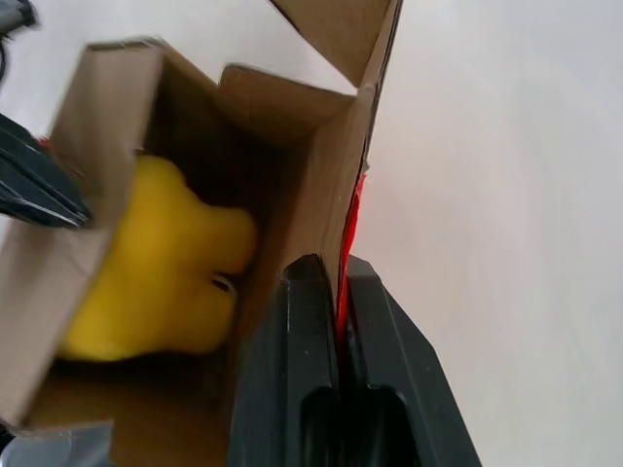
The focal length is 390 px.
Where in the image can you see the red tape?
(351, 223)

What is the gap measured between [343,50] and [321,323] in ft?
0.269

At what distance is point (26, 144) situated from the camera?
13.1 centimetres

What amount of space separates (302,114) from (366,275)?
0.284ft

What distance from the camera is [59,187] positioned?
0.130m

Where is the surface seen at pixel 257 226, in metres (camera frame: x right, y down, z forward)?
(-0.023, -0.003, 0.181)

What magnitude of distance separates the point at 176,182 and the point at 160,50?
0.048 meters

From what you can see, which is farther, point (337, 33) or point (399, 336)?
point (337, 33)

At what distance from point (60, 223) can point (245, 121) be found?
0.254ft

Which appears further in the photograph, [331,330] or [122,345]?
[122,345]

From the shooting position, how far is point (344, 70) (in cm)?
11.4

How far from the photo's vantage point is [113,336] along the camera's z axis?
5.32 inches

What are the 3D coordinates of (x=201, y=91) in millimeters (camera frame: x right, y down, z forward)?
(-41, -54, 148)

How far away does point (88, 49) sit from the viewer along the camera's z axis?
6.42 inches

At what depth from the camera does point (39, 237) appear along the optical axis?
143 mm

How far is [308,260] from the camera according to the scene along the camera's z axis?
0.273ft

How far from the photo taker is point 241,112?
0.492ft
